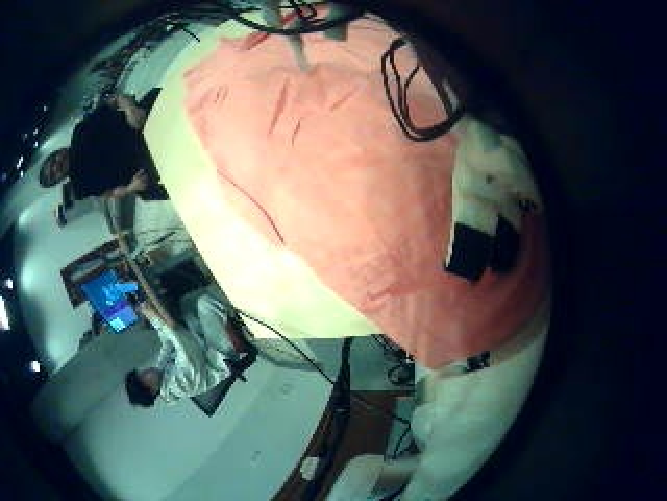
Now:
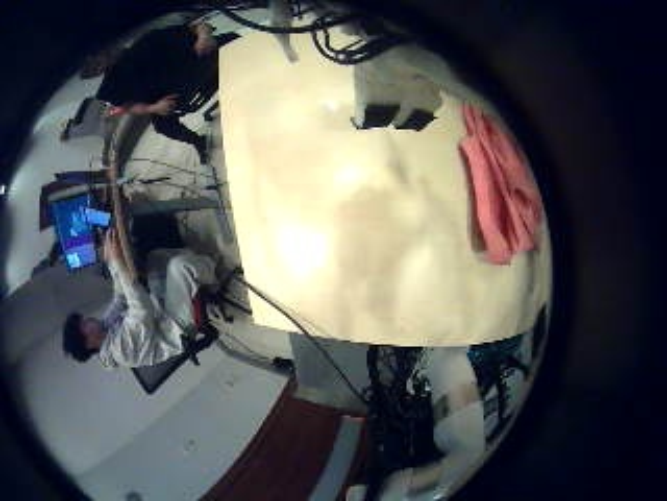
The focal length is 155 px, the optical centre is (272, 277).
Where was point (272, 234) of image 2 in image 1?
[236, 278]
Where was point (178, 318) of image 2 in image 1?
[218, 346]
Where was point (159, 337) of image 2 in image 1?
[208, 366]
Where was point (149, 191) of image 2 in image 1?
[162, 247]
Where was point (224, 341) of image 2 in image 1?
[269, 354]
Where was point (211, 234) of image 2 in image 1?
hidden
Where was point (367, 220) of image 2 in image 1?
[282, 251]
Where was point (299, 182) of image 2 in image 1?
[233, 240]
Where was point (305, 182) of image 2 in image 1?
[236, 239]
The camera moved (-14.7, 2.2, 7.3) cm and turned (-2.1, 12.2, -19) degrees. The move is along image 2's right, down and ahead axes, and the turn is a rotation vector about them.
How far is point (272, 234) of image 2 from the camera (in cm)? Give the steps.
Same point in image 1: (236, 278)
Lens distortion: small
Without the rotation = (236, 278) rotated by (2.1, -12.2, 19) degrees = (202, 254)
Parallax in x = 202 - 272 = -70 px
Pixels from centre = 202 - 272 = -70 px
Depth = (focal length × move right - pixels from centre × move ahead) / parallax = (155 × (-14.7) - (-70) × 7.3) / (-70) = (-2278.5 - (-511)) / (-70) = -1767.5 / (-70) = 25.2 cm
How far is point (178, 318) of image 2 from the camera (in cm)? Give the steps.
Same point in image 1: (218, 346)
Lens distortion: too large to triangulate
Depth ≈ 84.7 cm
